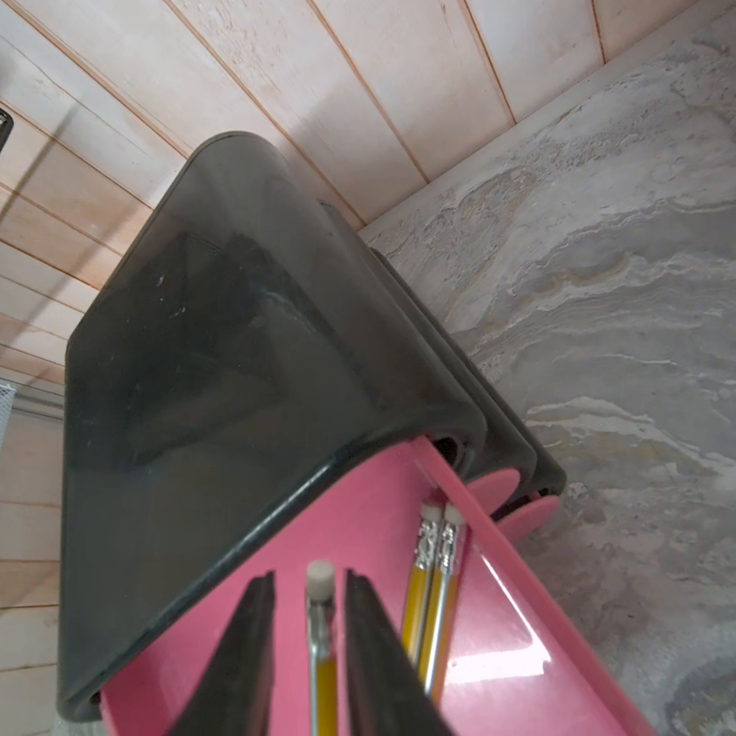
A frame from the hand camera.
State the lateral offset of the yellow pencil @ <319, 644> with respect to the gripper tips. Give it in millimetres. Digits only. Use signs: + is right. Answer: +1
